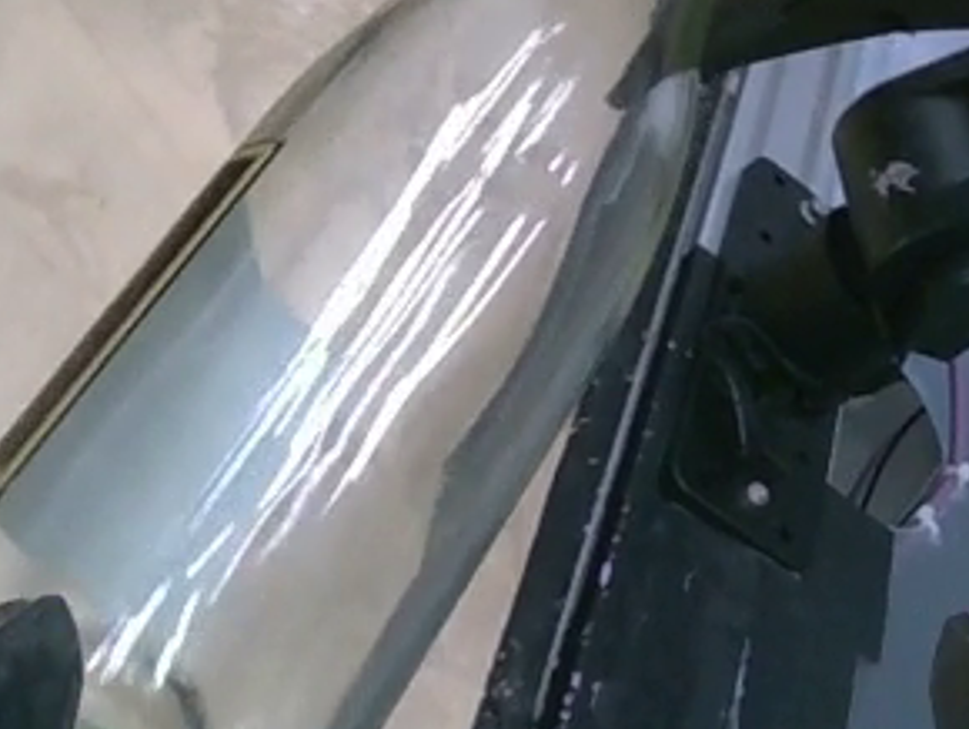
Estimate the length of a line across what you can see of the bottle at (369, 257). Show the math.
True size: about 7.9 cm
Endpoints: (235, 158), (571, 406)
Size in pixels = sqrt((571 - 235)^2 + (406 - 158)^2) = 418 px
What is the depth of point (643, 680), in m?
0.485
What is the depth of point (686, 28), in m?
0.323
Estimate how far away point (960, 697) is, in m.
0.136
